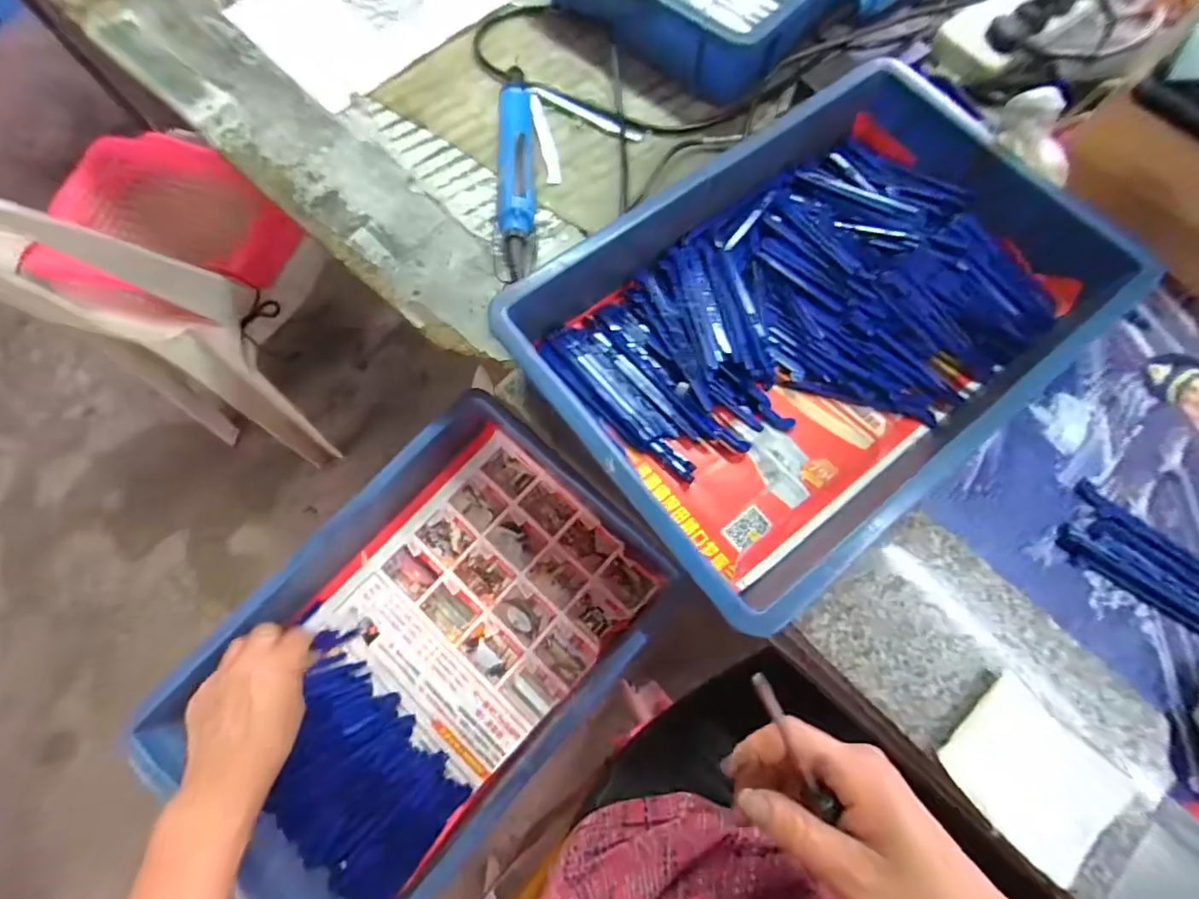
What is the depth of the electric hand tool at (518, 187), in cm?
47.5
